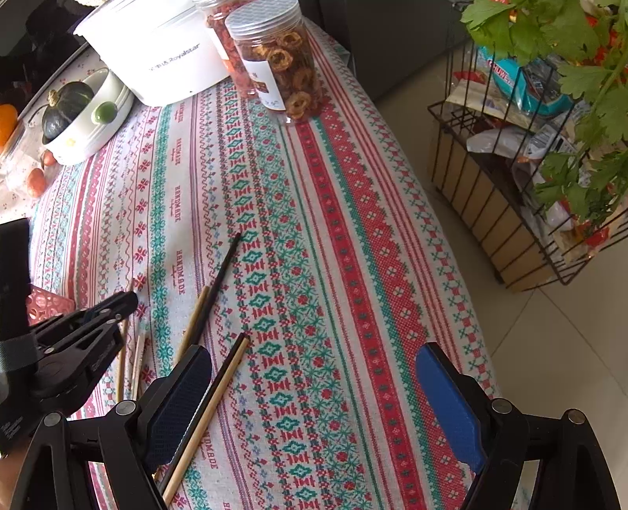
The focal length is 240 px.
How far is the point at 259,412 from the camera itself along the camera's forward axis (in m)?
0.181

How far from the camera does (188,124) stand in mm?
291

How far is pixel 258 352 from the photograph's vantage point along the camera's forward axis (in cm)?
19.5

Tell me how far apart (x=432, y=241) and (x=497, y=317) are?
0.371m

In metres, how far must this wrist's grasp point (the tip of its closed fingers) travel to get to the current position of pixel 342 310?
0.066

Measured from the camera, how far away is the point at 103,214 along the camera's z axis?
275mm

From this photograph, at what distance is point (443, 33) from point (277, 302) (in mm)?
837

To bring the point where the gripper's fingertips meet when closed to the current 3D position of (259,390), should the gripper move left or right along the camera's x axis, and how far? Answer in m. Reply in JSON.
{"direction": "left", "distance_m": 0.040}

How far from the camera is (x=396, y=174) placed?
219mm

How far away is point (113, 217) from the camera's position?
270 mm

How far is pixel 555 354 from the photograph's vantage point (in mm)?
399

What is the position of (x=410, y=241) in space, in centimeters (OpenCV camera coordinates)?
(6.7, -1.6, 19.5)

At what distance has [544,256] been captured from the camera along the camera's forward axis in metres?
0.278

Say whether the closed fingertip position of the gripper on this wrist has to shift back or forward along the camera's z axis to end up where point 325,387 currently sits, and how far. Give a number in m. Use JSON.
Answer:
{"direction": "forward", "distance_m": 0.049}

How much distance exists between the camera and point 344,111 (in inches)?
10.00

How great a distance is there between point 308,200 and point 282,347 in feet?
0.377

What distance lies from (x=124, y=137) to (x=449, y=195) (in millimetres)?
529

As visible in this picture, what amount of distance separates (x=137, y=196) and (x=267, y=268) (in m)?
0.188

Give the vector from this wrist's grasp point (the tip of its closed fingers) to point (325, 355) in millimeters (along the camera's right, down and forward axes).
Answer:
(6, 25, 56)

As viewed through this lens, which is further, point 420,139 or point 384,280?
point 420,139

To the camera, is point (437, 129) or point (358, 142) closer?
point (358, 142)

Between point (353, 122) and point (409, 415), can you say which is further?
point (353, 122)

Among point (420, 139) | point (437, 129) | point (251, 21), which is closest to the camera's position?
point (251, 21)

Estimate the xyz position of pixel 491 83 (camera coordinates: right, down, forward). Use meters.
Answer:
(0.203, -0.207, 0.237)

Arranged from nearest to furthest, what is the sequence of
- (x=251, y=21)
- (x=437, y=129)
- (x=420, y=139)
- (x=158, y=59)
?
(x=251, y=21)
(x=158, y=59)
(x=437, y=129)
(x=420, y=139)

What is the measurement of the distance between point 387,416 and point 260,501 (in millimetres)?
115

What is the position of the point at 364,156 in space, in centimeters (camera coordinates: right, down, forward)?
(4.1, -9.0, 23.0)
